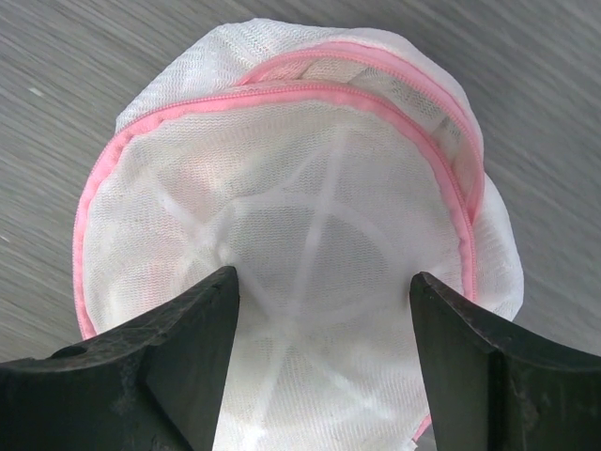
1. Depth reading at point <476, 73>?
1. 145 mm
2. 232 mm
1. 145 mm
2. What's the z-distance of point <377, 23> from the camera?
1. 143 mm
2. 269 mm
1. 143 mm
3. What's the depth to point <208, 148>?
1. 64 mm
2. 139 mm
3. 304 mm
2. 139 mm
